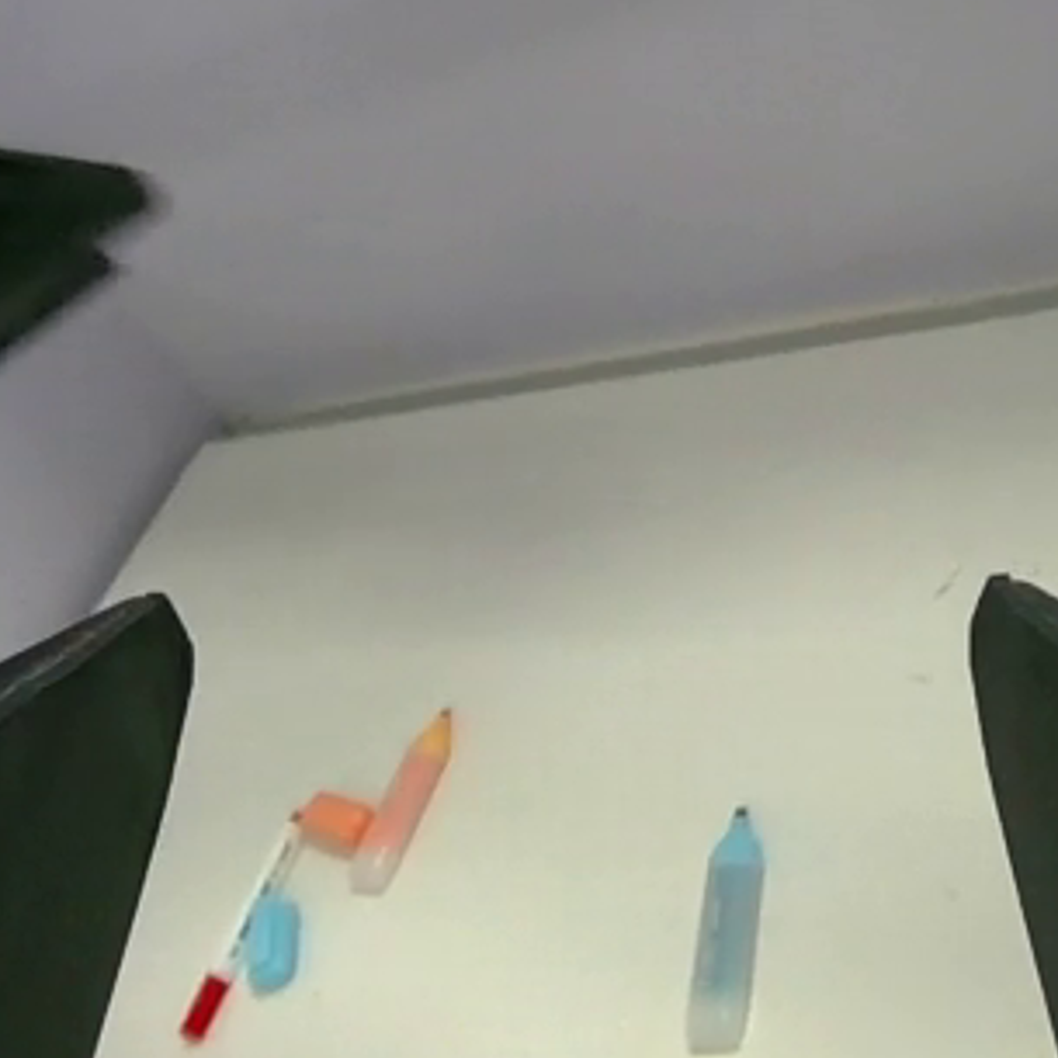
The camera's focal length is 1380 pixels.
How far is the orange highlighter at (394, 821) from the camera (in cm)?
68.7
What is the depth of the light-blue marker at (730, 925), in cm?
56.7
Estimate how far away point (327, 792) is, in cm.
71.6
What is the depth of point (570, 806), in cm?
65.7
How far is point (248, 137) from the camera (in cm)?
88.6
